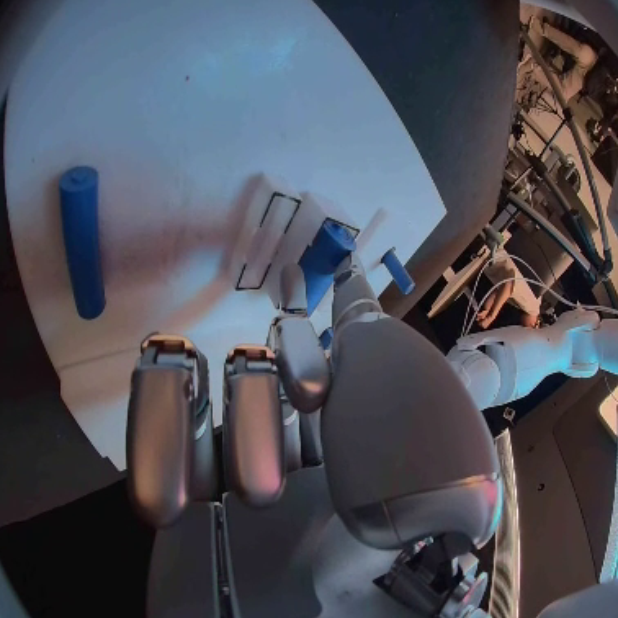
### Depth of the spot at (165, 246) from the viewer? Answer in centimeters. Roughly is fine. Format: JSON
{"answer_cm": 9}

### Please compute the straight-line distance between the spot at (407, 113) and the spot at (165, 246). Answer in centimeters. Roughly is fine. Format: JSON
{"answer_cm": 16}

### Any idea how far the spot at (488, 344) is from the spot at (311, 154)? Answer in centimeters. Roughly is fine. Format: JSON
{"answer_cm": 40}

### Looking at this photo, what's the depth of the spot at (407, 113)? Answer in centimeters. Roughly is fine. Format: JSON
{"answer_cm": 12}

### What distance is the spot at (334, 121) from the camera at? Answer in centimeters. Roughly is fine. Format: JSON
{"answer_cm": 10}

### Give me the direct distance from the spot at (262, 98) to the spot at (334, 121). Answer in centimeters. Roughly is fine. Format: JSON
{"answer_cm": 4}

